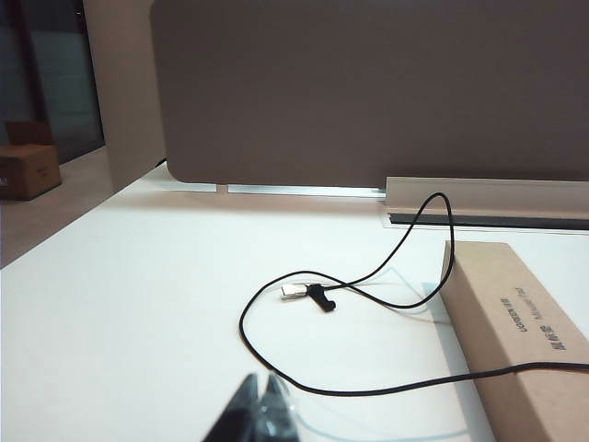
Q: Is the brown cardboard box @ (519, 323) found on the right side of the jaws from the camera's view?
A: yes
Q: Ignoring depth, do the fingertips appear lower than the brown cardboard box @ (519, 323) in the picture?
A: yes
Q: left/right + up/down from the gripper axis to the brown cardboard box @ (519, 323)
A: right: 7 in; down: 6 in
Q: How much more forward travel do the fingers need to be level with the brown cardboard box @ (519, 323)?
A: 7 in
